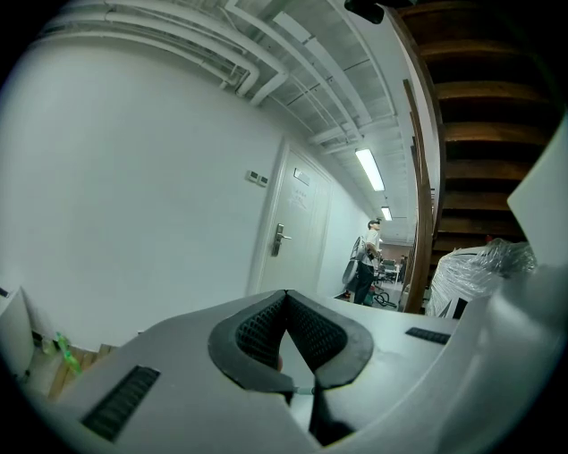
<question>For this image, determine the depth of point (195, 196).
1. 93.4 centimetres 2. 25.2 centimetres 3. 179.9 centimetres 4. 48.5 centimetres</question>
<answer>1. 93.4 centimetres</answer>
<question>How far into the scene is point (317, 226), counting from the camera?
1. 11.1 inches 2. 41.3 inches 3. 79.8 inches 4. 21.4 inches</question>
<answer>3. 79.8 inches</answer>
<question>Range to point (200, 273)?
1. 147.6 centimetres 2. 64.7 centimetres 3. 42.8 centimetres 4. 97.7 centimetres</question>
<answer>4. 97.7 centimetres</answer>
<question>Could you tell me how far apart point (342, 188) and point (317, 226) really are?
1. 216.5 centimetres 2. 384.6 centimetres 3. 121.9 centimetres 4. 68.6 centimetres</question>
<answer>3. 121.9 centimetres</answer>
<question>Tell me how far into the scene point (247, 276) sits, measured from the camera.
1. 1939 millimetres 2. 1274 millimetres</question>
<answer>2. 1274 millimetres</answer>
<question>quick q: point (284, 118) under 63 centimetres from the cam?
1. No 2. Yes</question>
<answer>1. No</answer>
